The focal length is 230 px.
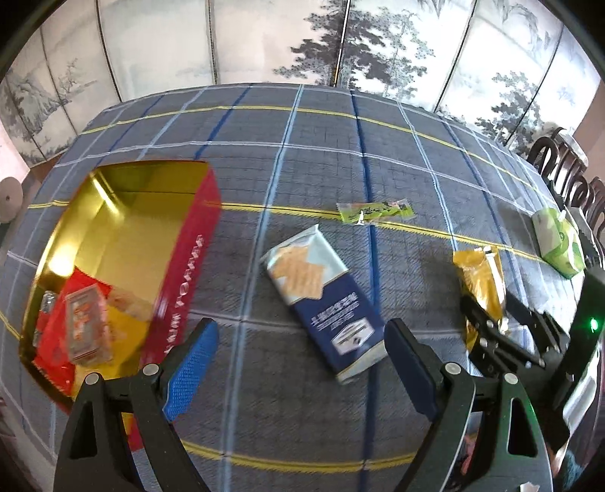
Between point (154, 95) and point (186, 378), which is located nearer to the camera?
point (186, 378)

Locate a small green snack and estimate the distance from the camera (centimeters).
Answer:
(374, 212), 21.0 centimeters

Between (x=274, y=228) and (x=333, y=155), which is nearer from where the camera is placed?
(x=274, y=228)

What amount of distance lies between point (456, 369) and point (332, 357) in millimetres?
95

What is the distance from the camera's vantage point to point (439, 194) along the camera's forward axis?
25.6cm

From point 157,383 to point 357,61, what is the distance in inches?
38.90

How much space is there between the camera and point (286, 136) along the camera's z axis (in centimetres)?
28.1

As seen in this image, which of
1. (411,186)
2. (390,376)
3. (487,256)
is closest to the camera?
(390,376)

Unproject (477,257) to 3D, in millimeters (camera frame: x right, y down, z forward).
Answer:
(179, 0, 188)

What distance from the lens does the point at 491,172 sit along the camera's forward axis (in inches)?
12.33

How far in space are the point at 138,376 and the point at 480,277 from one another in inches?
10.40

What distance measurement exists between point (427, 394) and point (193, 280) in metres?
0.173

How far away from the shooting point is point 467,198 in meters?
0.261

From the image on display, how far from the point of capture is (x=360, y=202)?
0.762ft

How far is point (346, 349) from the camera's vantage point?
0.149 metres

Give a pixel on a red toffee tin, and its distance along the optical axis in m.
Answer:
(185,272), 0.155 m

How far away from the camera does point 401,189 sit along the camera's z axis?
0.250 m

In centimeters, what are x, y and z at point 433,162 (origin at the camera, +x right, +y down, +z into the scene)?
(20.0, -14.4, 29.0)

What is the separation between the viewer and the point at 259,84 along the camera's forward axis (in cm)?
37.9
